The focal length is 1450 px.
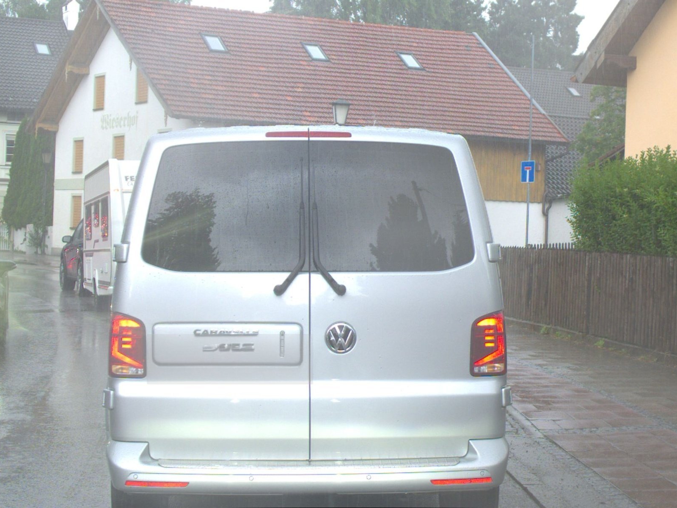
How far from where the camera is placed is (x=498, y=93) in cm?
5351

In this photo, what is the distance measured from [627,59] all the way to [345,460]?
1763cm

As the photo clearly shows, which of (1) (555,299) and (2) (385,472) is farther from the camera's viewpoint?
(1) (555,299)

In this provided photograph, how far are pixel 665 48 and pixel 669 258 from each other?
26.4 feet

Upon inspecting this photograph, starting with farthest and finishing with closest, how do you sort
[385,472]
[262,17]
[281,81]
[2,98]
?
[2,98]
[262,17]
[281,81]
[385,472]

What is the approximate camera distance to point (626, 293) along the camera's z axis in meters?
16.6

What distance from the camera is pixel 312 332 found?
627 cm

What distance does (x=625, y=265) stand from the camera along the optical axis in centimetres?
1663

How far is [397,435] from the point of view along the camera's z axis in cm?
622

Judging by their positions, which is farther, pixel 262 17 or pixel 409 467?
pixel 262 17

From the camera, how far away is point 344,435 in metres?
6.24

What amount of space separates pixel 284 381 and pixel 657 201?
1041 cm

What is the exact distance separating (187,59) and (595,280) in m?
32.9

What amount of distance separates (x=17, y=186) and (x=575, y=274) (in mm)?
55436

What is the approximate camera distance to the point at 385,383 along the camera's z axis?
6.27m

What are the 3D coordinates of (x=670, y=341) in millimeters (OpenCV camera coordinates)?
(3486, 916, 15202)

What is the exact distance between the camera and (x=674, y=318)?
590 inches

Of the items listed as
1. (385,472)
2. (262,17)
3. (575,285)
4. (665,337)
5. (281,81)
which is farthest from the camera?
(262,17)

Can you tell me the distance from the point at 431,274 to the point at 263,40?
46055 mm

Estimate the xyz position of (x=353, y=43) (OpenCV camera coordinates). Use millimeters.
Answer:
(544, -7704, 53494)

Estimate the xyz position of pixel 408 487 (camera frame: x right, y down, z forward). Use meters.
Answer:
(0.30, 0.99, 6.19)

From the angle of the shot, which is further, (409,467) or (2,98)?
(2,98)

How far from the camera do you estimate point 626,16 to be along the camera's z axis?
2237 cm
